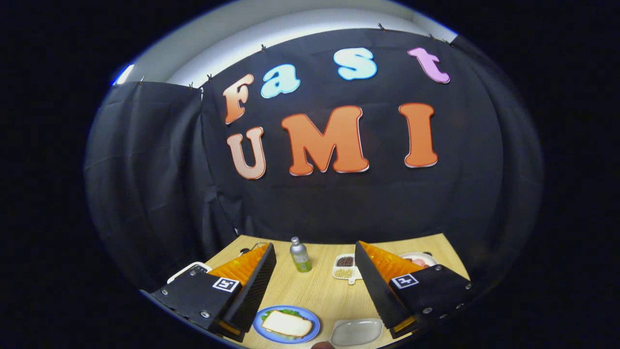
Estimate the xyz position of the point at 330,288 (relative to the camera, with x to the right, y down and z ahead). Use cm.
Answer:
(6.8, 44.4, 40.8)

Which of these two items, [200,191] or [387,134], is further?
[200,191]

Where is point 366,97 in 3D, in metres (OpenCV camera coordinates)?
(0.220, -0.353, 0.534)

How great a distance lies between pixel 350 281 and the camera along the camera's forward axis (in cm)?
40.8

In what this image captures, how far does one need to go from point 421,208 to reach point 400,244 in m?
0.21

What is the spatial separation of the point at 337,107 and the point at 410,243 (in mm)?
741

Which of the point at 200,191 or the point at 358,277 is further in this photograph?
the point at 200,191

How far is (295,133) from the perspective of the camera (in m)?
0.69

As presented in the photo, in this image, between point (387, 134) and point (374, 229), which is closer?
point (387, 134)

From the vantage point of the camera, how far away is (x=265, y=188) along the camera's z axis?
870 millimetres

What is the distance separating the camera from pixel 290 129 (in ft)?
2.28

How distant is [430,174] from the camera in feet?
1.71

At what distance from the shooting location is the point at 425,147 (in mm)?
503

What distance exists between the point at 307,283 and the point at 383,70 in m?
1.00

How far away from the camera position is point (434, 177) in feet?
1.69

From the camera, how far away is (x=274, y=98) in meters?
0.68

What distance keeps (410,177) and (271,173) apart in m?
0.67
